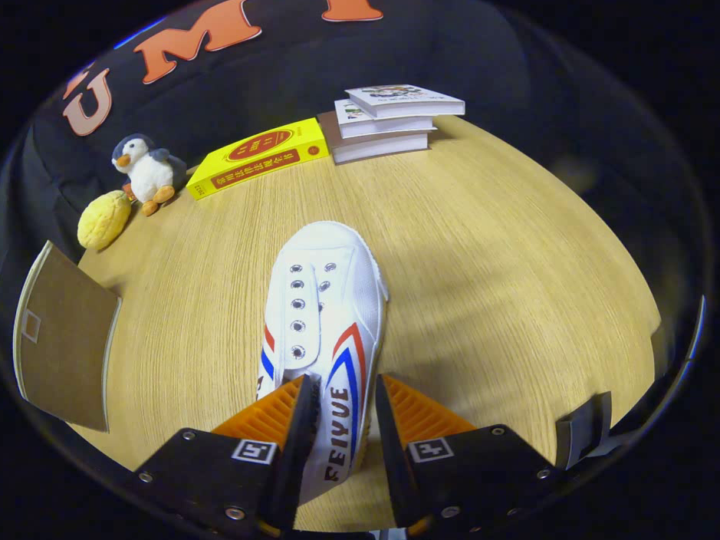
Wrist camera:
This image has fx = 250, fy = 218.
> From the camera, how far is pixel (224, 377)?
Measured from the camera, pixel (224, 377) is 7.1 in away.
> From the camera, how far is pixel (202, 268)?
Measured from the camera, pixel (202, 268) is 10.7 in away.
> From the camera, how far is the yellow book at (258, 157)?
Measured from the camera, the yellow book at (258, 157) is 14.3 in away.
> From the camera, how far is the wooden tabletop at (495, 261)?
Measured from the camera, the wooden tabletop at (495, 261) is 8.4 in away.
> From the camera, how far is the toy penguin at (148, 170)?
Measured from the camera, the toy penguin at (148, 170) is 13.7 in away.
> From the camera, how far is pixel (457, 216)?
Measured from the camera, pixel (457, 216) is 10.2 in away.
